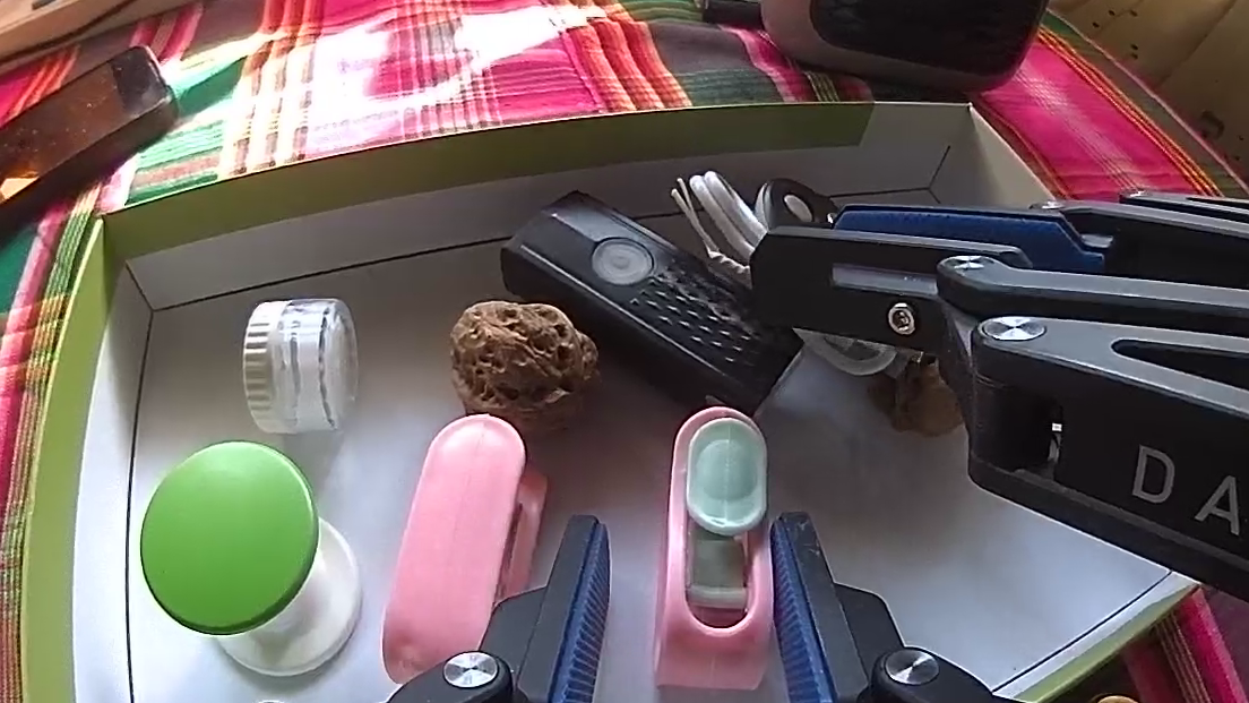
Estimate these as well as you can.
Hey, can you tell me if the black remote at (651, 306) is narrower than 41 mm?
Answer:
yes
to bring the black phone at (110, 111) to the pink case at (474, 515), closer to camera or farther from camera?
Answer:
closer
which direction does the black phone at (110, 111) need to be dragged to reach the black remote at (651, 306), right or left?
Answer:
right
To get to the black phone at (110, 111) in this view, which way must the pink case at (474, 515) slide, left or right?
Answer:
left
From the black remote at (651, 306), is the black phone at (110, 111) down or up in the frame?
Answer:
up
